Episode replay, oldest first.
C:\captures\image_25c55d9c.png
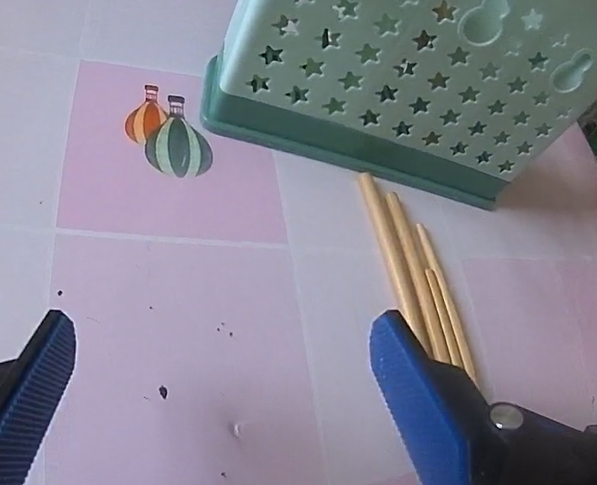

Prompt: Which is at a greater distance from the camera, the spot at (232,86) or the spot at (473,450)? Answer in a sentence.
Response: The more distant is the spot at (232,86).

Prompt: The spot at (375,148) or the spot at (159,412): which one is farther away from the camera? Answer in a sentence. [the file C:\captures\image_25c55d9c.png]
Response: The spot at (375,148) sits farther back.

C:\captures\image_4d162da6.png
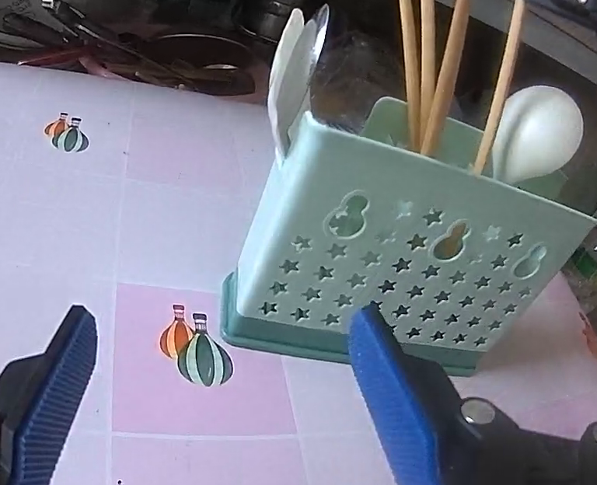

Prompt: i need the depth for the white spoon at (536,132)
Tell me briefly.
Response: Approximately 23.7 cm.

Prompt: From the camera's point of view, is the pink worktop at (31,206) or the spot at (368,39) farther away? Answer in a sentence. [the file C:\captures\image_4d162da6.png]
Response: The spot at (368,39) is the farther one.

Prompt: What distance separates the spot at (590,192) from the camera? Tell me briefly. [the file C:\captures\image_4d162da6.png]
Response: Estimated at 24.1 cm.

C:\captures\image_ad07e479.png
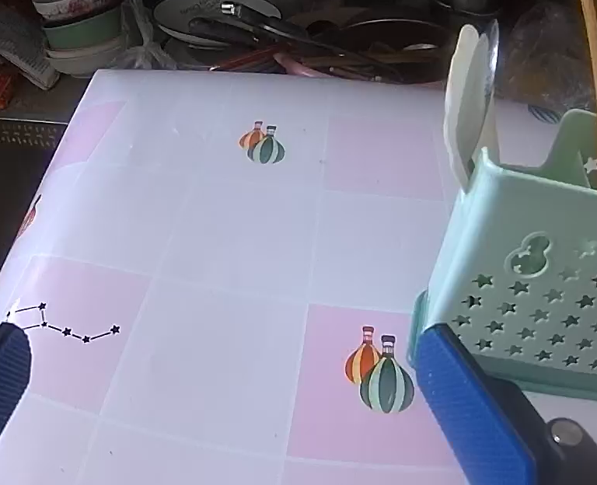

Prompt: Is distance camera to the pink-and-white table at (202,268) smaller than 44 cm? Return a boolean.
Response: true

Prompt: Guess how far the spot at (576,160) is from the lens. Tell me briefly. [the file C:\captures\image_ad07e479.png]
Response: 21.3 cm.

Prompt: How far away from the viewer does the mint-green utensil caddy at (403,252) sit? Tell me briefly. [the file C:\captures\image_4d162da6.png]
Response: Somewhere near 23.8 cm.

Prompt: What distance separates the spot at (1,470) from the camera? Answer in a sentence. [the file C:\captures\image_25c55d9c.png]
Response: The depth is 6.3 cm.

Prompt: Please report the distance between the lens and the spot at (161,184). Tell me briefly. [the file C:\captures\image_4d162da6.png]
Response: 35.3 cm, roughly.

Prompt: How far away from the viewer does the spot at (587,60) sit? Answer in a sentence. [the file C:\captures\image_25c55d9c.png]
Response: It's 18.4 cm away.

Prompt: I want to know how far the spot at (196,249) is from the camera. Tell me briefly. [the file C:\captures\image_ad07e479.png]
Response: Roughly 31.6 cm from the viewpoint.

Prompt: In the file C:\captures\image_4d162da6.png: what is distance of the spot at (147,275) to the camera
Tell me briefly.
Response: 28.4 cm.

